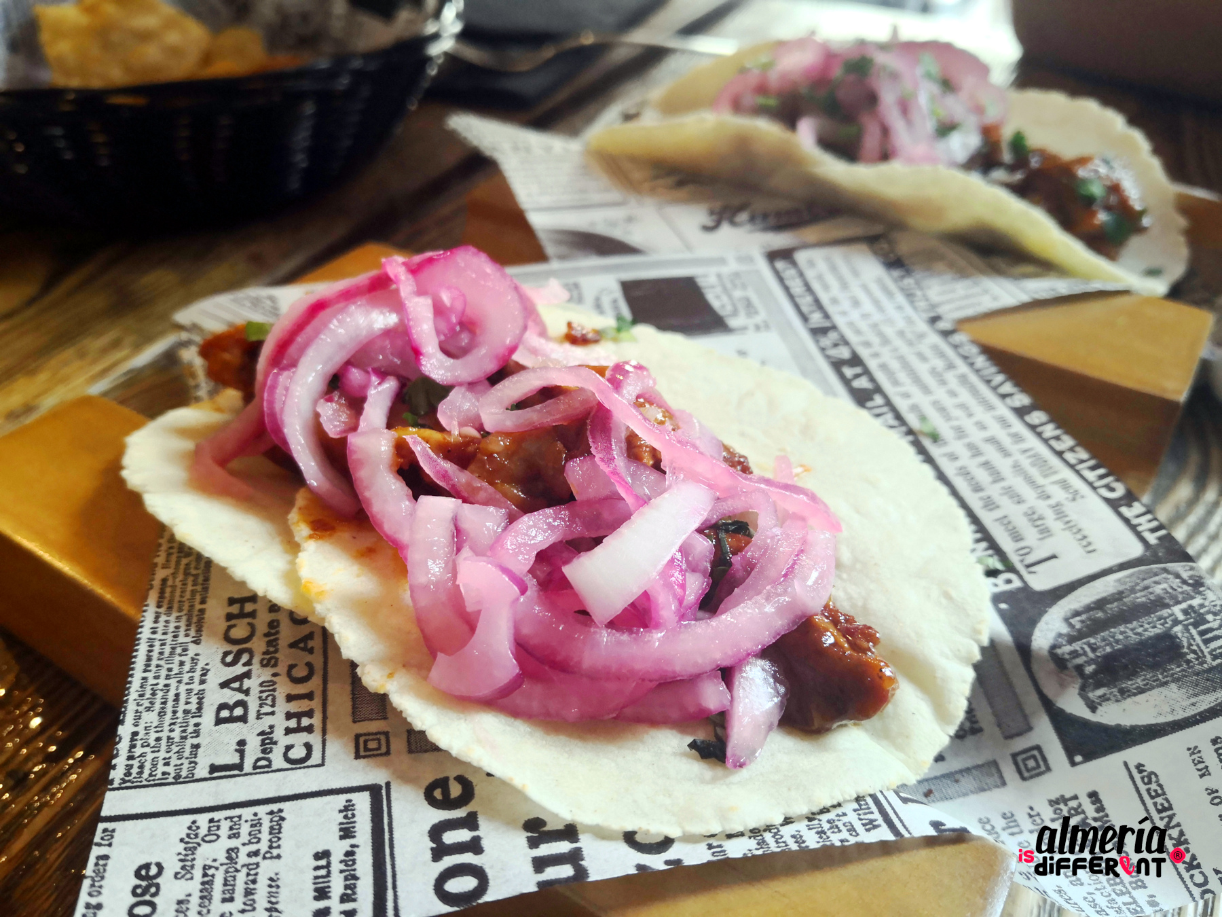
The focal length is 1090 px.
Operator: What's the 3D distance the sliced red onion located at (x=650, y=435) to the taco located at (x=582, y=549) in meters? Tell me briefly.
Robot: Close to 0.021 meters.
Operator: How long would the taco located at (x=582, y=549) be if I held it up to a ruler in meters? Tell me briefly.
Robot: Best guess, 0.136 meters.
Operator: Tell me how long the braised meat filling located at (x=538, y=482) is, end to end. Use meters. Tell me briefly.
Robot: Somewhere around 0.122 meters.
